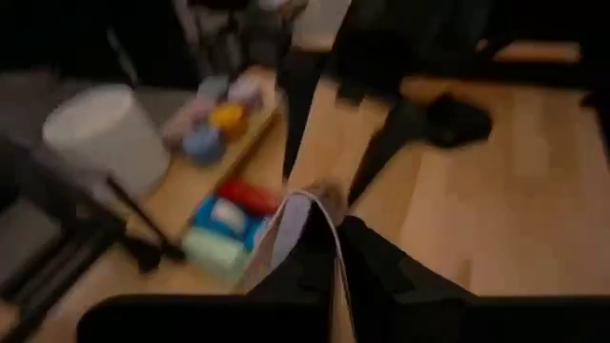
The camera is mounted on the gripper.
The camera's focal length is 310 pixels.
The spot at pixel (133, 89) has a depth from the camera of 96.7 inches.
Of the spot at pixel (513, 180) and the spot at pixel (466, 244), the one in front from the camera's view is the spot at pixel (466, 244).
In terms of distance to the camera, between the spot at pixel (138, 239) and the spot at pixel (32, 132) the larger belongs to the spot at pixel (32, 132).
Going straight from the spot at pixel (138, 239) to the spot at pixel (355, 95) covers 12.8 inches.
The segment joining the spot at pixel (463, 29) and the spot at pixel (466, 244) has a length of 12.0 inches.
